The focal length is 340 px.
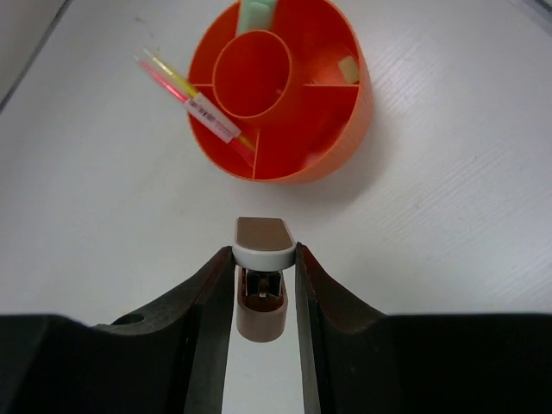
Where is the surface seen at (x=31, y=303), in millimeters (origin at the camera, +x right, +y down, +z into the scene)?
(-376, 143, 515)

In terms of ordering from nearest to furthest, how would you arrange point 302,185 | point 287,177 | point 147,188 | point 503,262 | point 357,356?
1. point 357,356
2. point 287,177
3. point 503,262
4. point 302,185
5. point 147,188

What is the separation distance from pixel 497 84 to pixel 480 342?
1.073 ft

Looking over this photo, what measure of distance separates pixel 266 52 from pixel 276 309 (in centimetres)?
19.6

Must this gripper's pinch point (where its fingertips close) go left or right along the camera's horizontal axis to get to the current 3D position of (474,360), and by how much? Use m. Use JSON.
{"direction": "right", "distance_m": 0.023}

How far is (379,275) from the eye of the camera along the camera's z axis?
325mm

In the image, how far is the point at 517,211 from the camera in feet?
0.927

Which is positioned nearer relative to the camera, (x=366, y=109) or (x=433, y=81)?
(x=366, y=109)

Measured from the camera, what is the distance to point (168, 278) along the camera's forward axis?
16.42 inches

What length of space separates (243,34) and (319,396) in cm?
23.9

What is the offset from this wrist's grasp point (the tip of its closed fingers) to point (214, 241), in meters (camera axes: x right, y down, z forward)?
(-0.067, 0.018, 0.243)

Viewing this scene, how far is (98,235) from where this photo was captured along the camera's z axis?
0.460 meters

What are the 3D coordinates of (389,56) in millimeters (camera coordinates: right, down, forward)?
(105, -144, 318)

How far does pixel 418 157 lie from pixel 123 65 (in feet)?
1.246

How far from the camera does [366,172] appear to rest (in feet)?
1.074

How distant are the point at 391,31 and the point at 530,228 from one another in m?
0.213

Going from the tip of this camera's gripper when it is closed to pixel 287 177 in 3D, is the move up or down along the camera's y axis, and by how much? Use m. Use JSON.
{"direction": "up", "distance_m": 0.043}

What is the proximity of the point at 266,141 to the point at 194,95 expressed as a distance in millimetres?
74

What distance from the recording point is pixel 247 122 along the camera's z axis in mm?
245

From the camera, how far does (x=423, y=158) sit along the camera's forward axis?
309 millimetres

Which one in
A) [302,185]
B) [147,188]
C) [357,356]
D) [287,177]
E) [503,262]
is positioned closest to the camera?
[357,356]

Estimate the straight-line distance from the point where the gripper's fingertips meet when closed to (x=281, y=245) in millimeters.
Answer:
16

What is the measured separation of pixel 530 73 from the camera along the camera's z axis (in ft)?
0.912

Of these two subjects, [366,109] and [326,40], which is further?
[326,40]

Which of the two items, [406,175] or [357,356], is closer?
[357,356]

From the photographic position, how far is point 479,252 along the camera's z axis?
0.962 feet

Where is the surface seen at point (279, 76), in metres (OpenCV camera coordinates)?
(0.002, -0.110, 0.282)
